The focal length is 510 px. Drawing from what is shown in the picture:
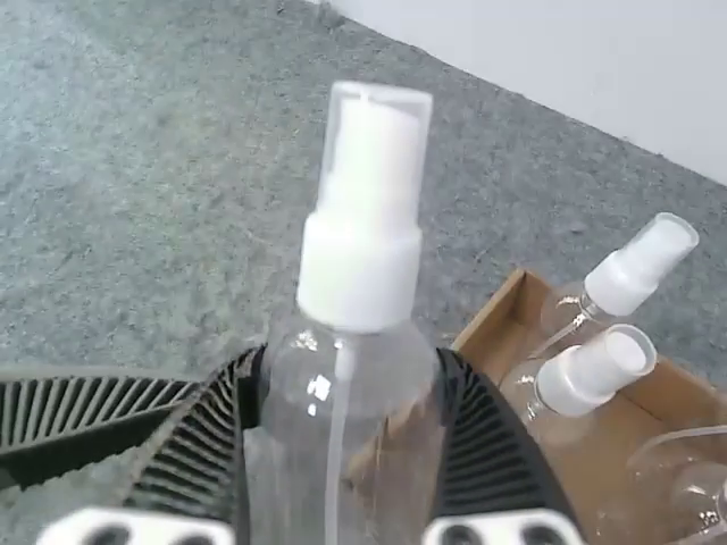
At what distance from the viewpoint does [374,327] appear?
10.7cm

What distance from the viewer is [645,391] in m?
0.355

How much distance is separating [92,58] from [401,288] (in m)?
0.621

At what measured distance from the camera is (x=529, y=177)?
506 millimetres

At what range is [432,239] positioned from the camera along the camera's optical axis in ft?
1.532

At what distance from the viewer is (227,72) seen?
0.582 m

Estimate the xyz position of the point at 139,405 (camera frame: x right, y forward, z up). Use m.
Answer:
(-0.067, 0.148, -0.038)

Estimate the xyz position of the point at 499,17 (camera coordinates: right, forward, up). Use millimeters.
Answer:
(134, 547, 272)

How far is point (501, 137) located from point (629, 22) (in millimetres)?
154

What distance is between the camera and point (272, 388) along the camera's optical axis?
0.382 ft

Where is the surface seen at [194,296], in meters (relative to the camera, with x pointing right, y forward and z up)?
(-0.140, 0.402, -0.018)

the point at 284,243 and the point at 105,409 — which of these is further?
the point at 284,243

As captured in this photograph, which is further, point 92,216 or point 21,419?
point 92,216

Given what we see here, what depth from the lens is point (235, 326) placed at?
388mm

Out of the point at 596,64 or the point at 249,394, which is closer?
the point at 249,394

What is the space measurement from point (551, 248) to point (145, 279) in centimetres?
34.7

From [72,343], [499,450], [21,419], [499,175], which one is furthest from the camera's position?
[499,175]

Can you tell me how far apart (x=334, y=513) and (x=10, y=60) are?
26.78 inches

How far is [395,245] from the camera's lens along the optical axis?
0.337 ft

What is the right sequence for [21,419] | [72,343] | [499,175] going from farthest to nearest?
1. [499,175]
2. [72,343]
3. [21,419]

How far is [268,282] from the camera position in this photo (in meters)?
0.415

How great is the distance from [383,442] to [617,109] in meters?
0.541
